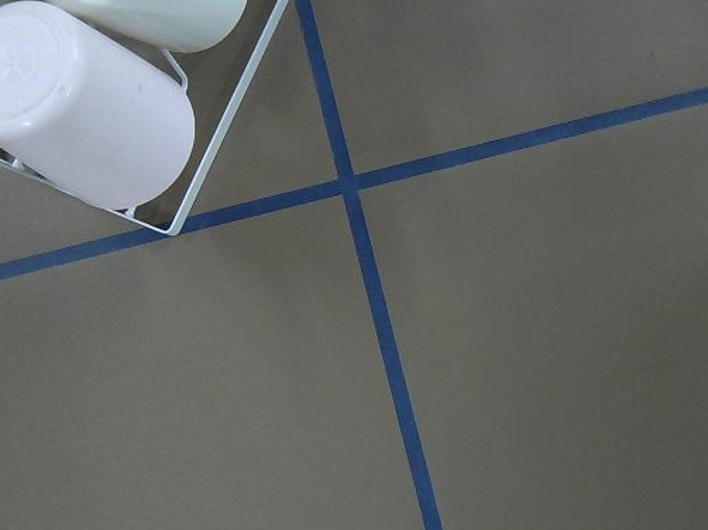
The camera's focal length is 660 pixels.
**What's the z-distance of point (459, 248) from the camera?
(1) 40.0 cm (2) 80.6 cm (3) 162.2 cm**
(1)

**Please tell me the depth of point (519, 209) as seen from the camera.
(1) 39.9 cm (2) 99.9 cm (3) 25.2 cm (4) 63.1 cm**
(1)

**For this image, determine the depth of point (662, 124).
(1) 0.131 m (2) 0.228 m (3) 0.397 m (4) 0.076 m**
(3)

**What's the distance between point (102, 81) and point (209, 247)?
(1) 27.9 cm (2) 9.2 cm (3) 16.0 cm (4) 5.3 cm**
(3)

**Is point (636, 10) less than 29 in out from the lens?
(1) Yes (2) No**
(1)

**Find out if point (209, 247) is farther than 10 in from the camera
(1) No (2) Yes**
(2)

